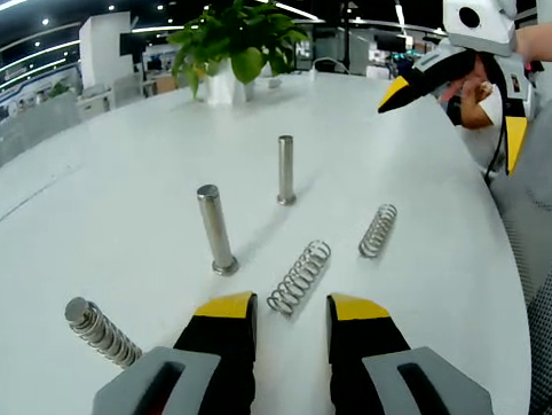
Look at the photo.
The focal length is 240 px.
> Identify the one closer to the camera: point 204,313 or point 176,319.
point 204,313
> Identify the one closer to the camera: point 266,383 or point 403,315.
point 266,383
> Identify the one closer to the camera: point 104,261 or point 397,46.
point 104,261
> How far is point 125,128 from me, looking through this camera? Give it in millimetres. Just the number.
478
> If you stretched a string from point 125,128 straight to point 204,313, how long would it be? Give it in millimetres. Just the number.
564
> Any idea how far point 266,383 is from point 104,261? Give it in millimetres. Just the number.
146
